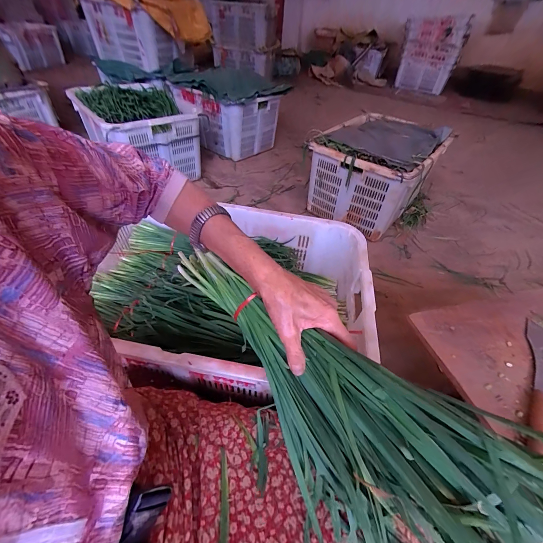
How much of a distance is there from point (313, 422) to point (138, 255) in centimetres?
67.2

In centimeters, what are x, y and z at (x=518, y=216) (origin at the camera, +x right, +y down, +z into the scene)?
(139.8, -31.3, 157.9)

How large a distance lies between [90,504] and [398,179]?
115.1 centimetres

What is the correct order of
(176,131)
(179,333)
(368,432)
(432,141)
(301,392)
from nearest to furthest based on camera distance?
(368,432), (301,392), (179,333), (432,141), (176,131)

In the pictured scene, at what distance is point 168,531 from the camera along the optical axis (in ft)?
0.98

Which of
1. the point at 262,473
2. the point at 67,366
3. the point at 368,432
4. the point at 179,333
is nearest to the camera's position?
the point at 67,366

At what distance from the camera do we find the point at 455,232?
1.41 meters

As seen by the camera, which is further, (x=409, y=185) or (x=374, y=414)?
(x=409, y=185)

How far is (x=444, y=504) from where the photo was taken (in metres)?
0.20

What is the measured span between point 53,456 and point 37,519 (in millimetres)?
29

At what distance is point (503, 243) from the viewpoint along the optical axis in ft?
4.51

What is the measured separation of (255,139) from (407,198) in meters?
0.98

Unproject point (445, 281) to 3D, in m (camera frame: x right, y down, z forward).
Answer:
(0.708, 0.040, 1.138)

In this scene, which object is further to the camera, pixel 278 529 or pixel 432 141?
pixel 432 141

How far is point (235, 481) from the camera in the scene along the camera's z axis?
37.1 centimetres

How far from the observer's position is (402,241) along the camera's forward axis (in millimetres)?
1308

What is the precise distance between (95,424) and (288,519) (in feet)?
0.85

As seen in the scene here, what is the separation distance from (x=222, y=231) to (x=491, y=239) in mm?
1573

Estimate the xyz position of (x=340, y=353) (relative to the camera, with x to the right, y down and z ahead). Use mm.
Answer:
(68, 81, 274)

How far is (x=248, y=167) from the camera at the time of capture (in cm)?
170.7

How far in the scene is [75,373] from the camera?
0.20 m

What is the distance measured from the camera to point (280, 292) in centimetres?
28.9

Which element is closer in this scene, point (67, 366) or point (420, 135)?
point (67, 366)
